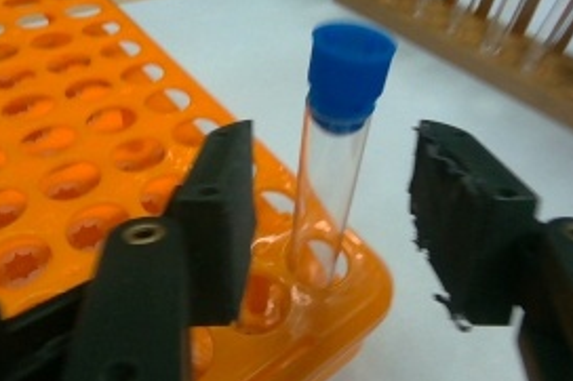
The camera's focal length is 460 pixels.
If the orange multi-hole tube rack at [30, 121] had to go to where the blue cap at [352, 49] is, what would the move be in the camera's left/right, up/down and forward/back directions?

right 10.6 cm, up 1.0 cm, back 7.7 cm

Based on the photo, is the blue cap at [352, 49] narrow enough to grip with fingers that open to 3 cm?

yes

